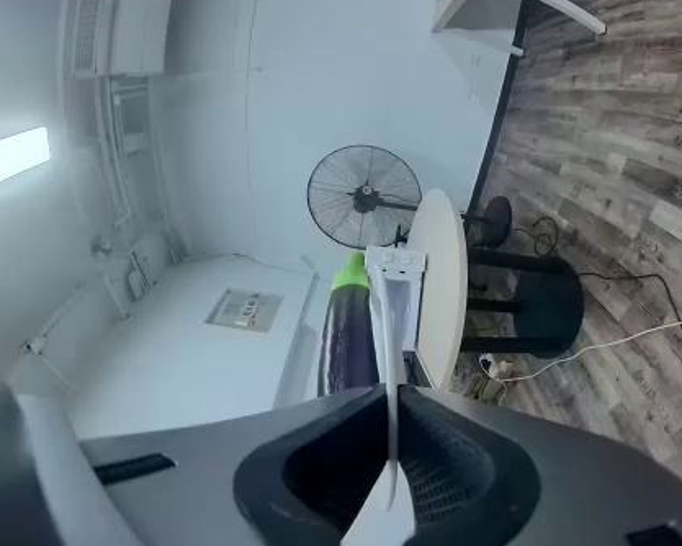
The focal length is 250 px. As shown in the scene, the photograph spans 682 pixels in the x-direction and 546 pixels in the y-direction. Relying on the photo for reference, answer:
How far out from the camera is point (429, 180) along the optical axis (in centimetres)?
195.7

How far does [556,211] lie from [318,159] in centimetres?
181.7

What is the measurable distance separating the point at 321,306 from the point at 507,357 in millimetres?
1556

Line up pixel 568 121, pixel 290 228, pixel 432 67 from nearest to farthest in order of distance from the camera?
pixel 568 121 → pixel 432 67 → pixel 290 228

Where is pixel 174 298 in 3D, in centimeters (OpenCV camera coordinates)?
(-152.2, 23.3, 212.9)

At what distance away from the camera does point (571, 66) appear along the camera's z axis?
748 mm

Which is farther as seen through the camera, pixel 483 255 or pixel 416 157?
pixel 416 157

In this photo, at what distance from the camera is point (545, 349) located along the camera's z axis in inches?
36.17

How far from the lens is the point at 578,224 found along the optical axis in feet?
2.774

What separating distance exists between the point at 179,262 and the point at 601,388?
136.77 inches

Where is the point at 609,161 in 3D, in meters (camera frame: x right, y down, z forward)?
(1.154, -0.503, 0.630)

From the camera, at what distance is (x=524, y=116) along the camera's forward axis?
1271 mm

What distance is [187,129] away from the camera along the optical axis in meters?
1.988

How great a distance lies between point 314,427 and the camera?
0.071 meters

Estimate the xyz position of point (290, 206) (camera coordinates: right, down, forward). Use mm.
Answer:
(-482, -610, 2285)

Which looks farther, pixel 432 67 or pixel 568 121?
pixel 432 67

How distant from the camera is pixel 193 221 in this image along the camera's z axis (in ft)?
8.197

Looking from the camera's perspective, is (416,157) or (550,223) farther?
(416,157)

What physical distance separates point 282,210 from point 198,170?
912 mm

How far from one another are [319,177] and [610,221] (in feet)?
5.621

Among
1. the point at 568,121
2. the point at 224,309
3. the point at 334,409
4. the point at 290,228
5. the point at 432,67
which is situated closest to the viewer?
the point at 334,409

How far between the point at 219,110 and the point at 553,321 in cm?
286.9

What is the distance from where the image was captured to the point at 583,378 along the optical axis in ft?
2.390
